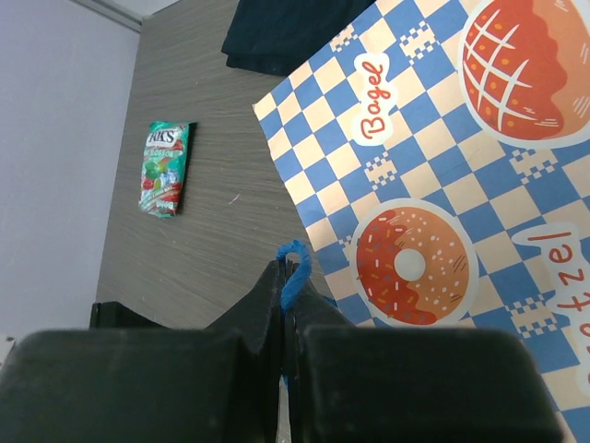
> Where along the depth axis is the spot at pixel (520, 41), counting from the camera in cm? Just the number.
12.3
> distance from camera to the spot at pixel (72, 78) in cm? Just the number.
73.9
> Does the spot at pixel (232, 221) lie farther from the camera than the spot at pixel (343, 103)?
Yep
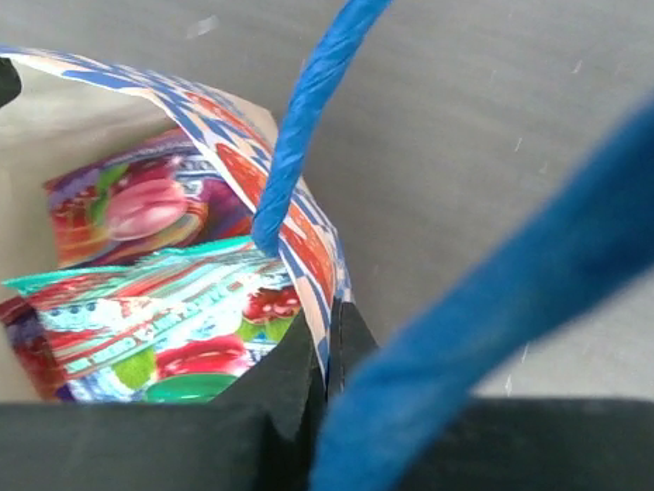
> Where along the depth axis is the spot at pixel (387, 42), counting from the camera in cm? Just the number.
36.1
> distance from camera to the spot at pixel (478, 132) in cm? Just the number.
34.6
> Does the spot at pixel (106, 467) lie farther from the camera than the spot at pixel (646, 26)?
Nope
